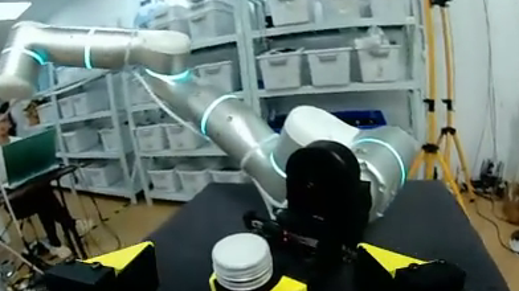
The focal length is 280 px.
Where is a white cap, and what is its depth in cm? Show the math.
Pixel: (241, 255)
Endpoints: (212, 261), (272, 261)
Size in pixels = 272 - 212 = 60 px
Physical size ~ 3.9 cm
Distance from the camera = focal length * physical size / size in pixels = 280 * 3.9 / 60 = 18.2 cm
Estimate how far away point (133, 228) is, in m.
1.987
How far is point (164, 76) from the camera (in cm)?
57.0
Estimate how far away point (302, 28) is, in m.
1.656
